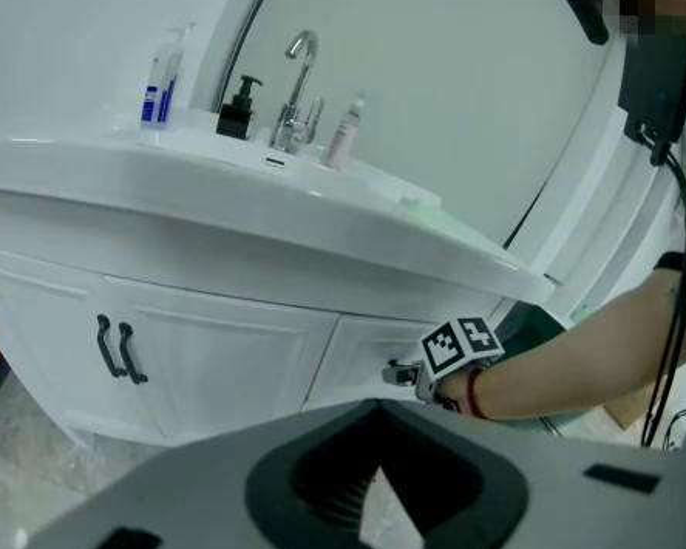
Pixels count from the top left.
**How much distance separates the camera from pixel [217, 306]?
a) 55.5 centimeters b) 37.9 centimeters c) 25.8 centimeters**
c

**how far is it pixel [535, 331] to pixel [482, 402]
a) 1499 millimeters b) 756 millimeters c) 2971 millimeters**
b

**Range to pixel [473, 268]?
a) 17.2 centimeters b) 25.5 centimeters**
b

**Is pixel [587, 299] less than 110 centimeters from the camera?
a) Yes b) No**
b

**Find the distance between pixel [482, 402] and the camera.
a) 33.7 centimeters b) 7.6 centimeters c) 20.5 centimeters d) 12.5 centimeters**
c

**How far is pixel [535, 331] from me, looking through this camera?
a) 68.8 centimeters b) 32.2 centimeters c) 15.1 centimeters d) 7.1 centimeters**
a

